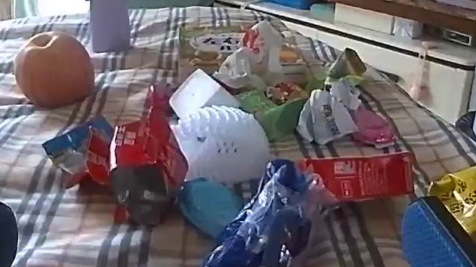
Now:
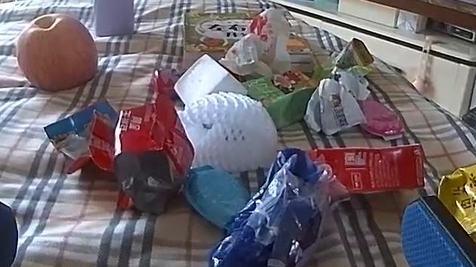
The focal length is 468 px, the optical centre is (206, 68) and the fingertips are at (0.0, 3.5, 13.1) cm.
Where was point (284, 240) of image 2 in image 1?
[273, 248]
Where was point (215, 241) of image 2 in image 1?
[208, 251]
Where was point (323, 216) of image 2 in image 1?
[313, 224]
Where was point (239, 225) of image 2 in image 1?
[231, 234]
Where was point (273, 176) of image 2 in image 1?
[263, 186]
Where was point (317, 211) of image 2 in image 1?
[306, 219]
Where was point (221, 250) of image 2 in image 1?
[212, 258]
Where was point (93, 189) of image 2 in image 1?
[91, 203]
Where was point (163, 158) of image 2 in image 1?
[157, 171]
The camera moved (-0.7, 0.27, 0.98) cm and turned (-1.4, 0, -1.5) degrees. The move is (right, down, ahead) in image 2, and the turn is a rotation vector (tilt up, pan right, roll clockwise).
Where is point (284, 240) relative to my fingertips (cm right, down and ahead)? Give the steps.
Same point in image 1: (273, 248)
Lens distortion: noticeable, but triangulation still works here
Corrected for the turn = (273, 248) rotated by (1.4, 0, 1.5) degrees = (268, 237)
Parallax in x = 268 - 284 = -16 px
Pixels from centre = 268 - 206 = 62 px
Depth = (focal length * move right - pixels from centre * move ahead) / parallax = (468 * (-0.7) - 62 * 0.98) / (-16) = (-327.6 - 60.76) / (-16) = -388.36 / (-16) = 24.3 cm
Right of the camera ~ 4.3 cm
Down from the camera ~ 9.5 cm
From the fingertips = (right, down, depth) - fingertips = (4.3, 9.5, 24.3) - (0.0, 3.5, 13.1) = (4.3, 6.0, 11.2) cm
Between the fingers? no
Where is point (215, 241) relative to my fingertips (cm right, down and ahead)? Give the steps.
Same point in image 1: (208, 251)
Lens distortion: too large to triangulate
Estimated depth ~ 29.5 cm
Right of the camera ~ 0.6 cm
Down from the camera ~ 11.5 cm
From the fingertips = (right, down, depth) - fingertips = (0.6, 11.5, 29.5) - (0.0, 3.5, 13.1) = (0.6, 8.0, 16.4) cm
Between the fingers? no
